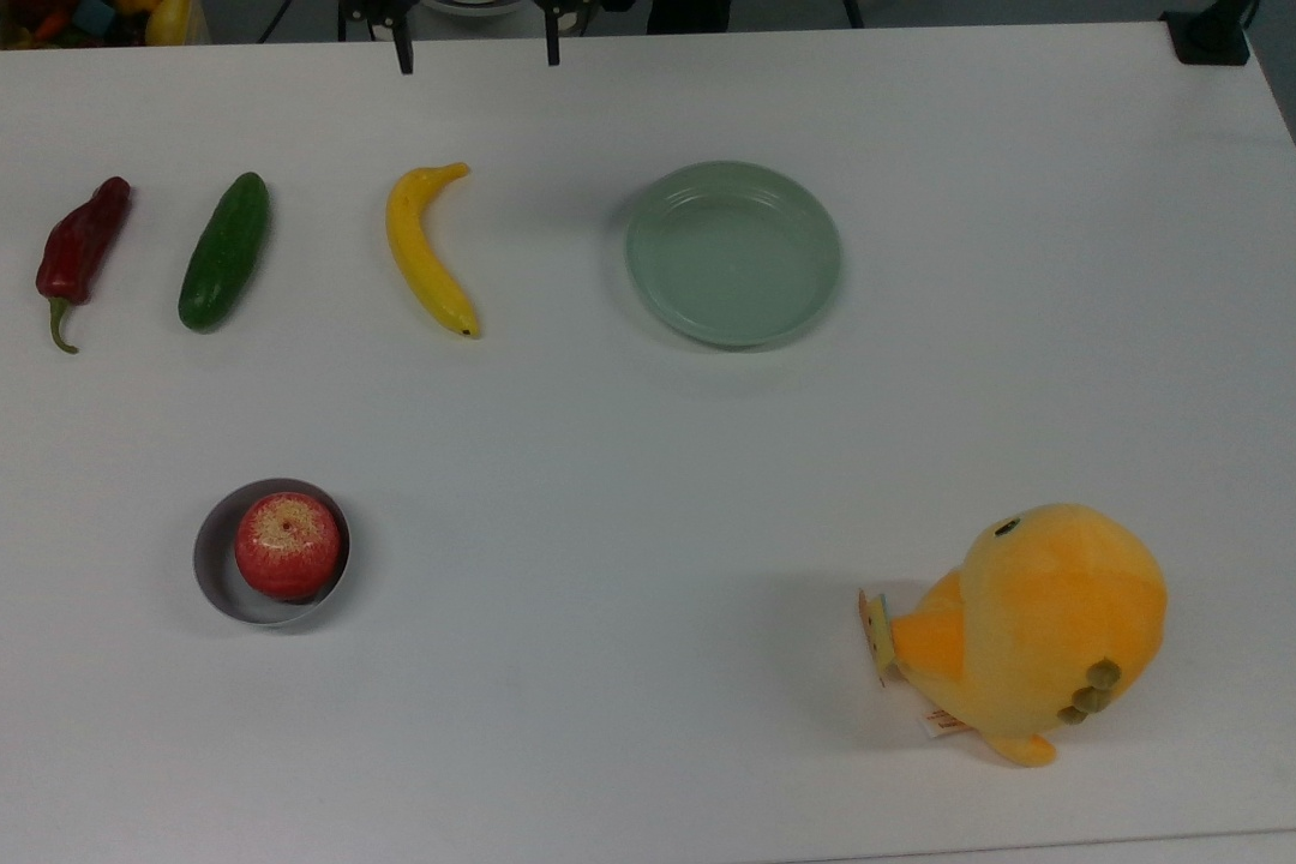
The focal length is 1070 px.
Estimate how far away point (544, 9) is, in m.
0.64
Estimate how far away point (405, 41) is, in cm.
65.8
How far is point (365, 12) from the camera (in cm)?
63.4
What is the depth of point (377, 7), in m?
0.64
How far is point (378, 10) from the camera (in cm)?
63.8
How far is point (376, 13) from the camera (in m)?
0.64
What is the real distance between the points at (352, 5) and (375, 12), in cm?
1.6
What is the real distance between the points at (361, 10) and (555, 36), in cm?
11.8
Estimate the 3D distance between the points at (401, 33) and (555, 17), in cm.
9.4
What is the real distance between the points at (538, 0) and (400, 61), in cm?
9.7
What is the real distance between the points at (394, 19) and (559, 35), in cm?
10.1
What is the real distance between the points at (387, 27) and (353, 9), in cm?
2.2
